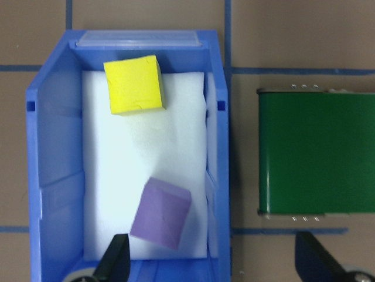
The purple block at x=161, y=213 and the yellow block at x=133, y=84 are 157 millimeters apart.
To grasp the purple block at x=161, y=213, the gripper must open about 59 millimeters.
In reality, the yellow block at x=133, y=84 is 63 millimeters wide.
